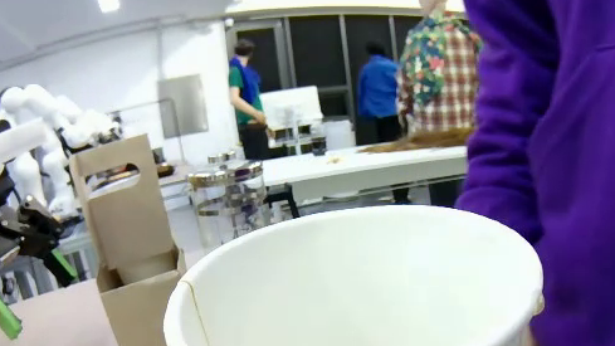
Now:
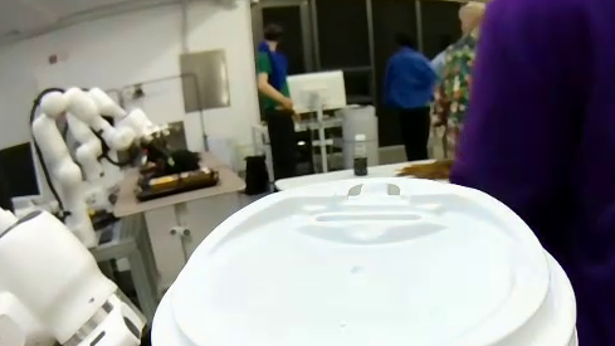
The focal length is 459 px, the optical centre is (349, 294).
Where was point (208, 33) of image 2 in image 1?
[184, 58]
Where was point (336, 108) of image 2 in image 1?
[311, 124]
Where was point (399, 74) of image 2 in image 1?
[371, 84]
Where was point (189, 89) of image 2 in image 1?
[167, 115]
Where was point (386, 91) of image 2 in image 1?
[360, 103]
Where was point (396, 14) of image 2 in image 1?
[369, 30]
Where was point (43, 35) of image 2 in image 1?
[23, 65]
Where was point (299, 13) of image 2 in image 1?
[274, 35]
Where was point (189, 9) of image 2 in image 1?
[164, 35]
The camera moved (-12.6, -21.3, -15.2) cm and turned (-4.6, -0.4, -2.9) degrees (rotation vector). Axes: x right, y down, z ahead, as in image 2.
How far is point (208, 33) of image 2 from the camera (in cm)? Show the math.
Match in image 1: (184, 58)
Lens distortion: too large to triangulate
Depth ~ 511.9 cm
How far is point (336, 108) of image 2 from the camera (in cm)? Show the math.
Match in image 1: (311, 124)
Lens distortion: too large to triangulate
Depth ~ 500.3 cm
